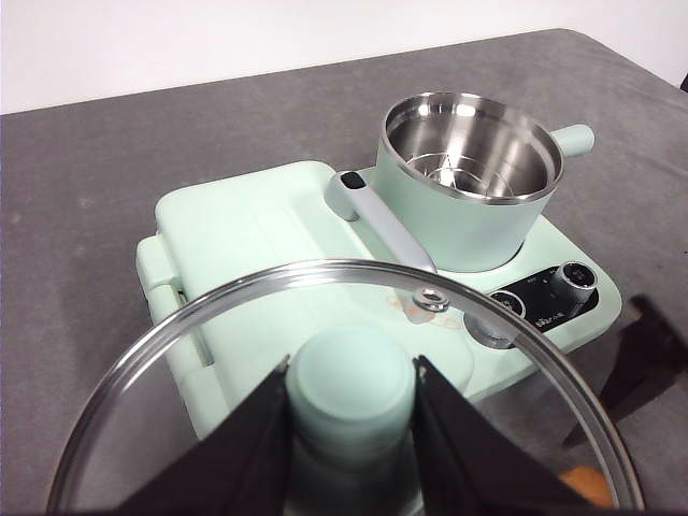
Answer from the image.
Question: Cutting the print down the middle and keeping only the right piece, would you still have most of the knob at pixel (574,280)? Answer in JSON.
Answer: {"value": "yes"}

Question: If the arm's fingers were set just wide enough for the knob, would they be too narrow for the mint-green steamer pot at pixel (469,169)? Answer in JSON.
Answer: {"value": "yes"}

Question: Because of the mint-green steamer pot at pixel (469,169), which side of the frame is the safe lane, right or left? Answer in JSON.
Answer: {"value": "left"}

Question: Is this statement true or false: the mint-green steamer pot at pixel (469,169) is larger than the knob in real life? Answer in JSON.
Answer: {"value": "true"}

